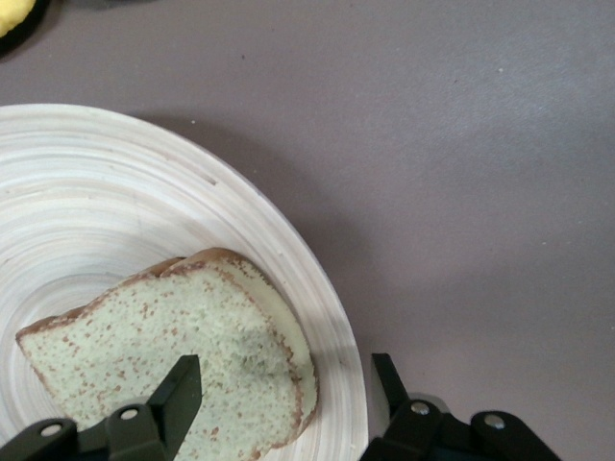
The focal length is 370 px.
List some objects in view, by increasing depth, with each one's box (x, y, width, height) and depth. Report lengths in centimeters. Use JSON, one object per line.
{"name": "bread slice", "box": [16, 249, 301, 212], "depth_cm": 16.8}
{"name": "white wooden plate", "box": [0, 105, 367, 356], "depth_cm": 18.6}

